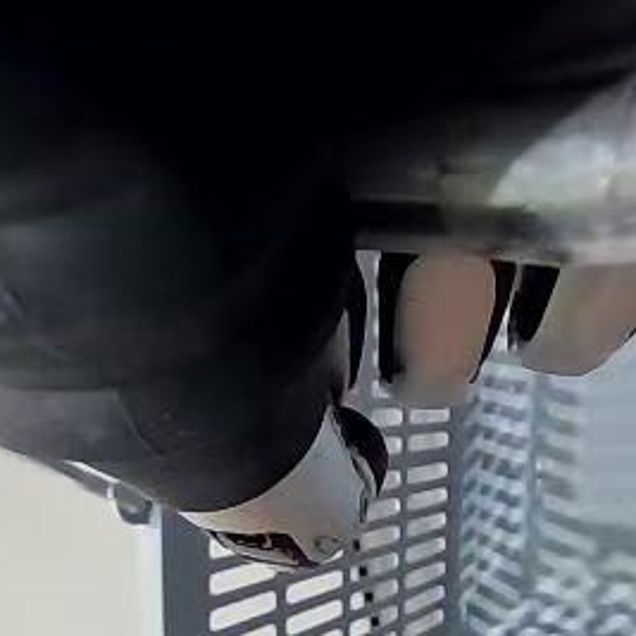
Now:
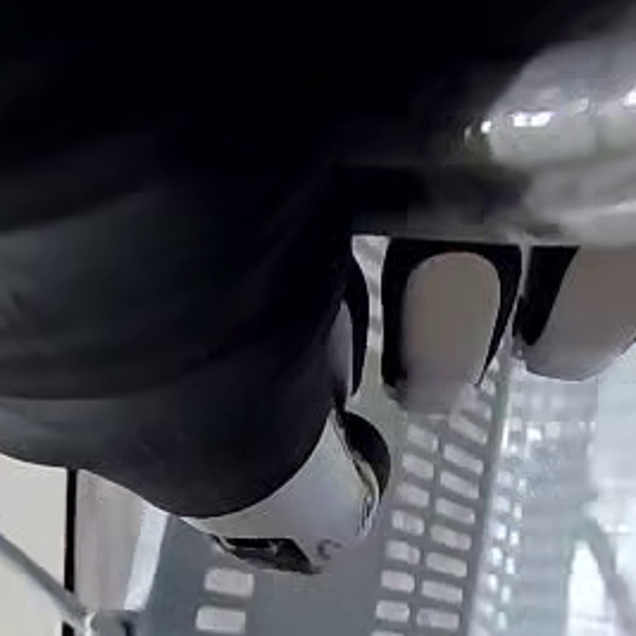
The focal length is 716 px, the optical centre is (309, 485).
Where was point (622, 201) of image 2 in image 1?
on the gripper
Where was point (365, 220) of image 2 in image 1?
on the gripper
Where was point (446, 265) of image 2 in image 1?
on the gripper
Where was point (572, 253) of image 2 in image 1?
on the gripper
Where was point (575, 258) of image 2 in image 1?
on the gripper
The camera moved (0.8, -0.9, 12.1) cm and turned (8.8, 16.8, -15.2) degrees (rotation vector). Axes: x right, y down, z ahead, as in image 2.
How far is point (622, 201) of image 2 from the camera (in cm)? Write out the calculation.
Match in image 1: it moves with the camera, so can't triangulate
Depth ~ 6.2 cm
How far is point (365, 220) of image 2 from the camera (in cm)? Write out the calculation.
Match in image 1: it moves with the camera, so can't triangulate
Depth ~ 7.3 cm
